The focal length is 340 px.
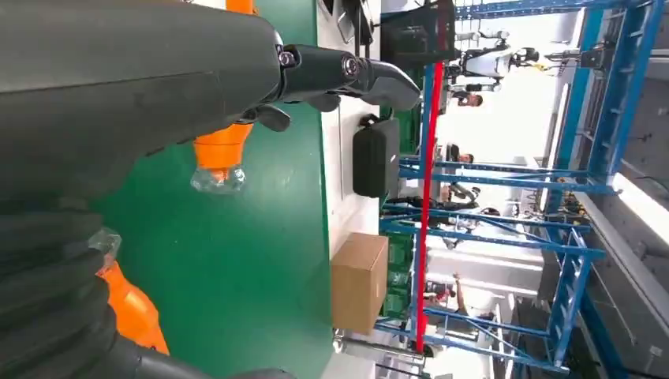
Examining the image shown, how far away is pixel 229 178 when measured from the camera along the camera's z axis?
0.382 meters

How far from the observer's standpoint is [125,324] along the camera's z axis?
281 mm

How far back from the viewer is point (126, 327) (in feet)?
0.926

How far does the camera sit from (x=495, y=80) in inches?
123.17
